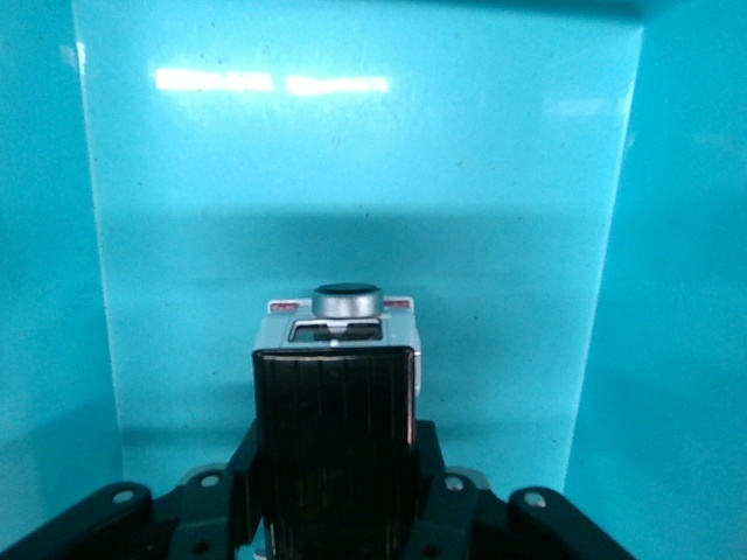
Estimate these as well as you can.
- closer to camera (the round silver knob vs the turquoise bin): The round silver knob
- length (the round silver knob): 2.1 cm
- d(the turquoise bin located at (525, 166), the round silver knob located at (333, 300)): 10.7 cm
